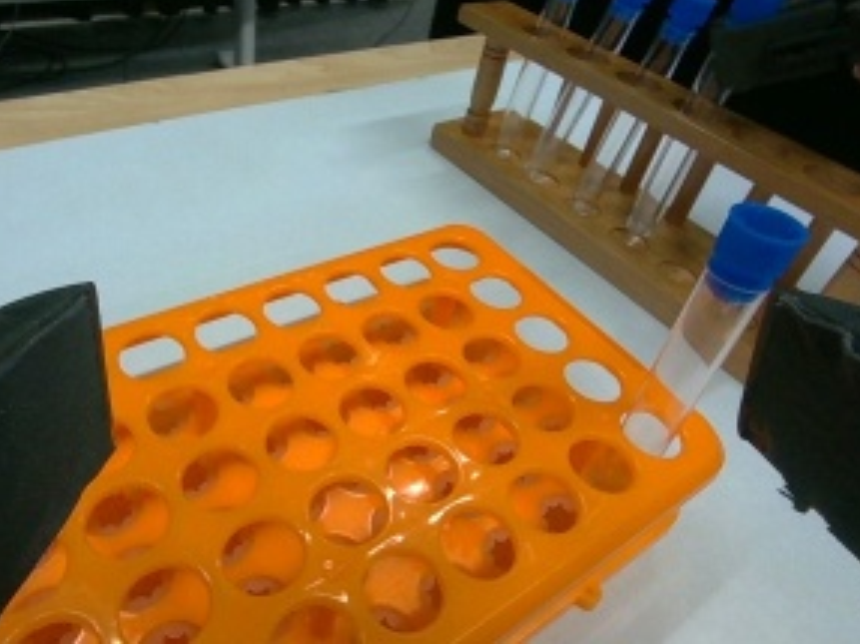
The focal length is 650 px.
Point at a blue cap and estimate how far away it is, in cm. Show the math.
Pixel: (762, 238)
Edges: (730, 301), (776, 210)
Apparent span = sqrt((776 - 730)^2 + (301 - 210)^2) = 102 px
True span ≈ 2.2 cm
Depth = focal length * true span / apparent span = 650 * 2.2 / 102 = 14.0 cm
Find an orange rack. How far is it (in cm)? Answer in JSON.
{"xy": [379, 483], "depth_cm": 16.1}
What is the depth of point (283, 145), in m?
0.378
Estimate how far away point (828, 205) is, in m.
0.232
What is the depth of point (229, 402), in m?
0.174
